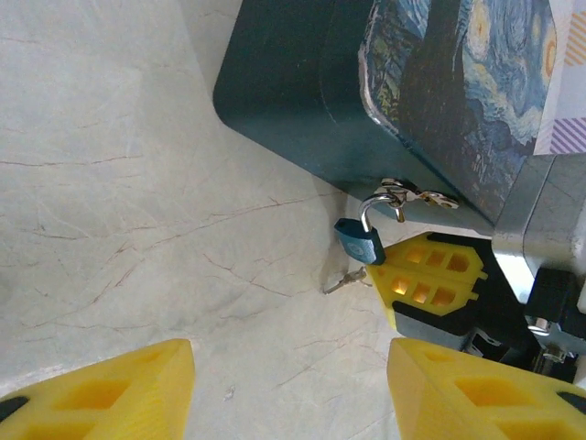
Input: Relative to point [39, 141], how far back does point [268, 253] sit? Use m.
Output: ~0.070 m
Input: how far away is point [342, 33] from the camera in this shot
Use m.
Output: ~0.095 m
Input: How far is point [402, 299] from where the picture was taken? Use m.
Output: ~0.182 m
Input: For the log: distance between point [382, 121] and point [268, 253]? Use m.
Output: ~0.096 m
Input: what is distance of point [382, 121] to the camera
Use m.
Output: ~0.099 m
